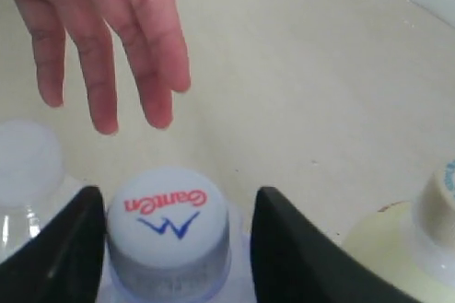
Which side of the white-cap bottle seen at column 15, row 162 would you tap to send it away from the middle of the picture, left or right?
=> Right
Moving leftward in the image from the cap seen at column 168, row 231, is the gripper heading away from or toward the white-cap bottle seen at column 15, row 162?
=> Toward
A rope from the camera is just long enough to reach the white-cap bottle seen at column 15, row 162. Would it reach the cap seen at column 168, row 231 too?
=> Yes
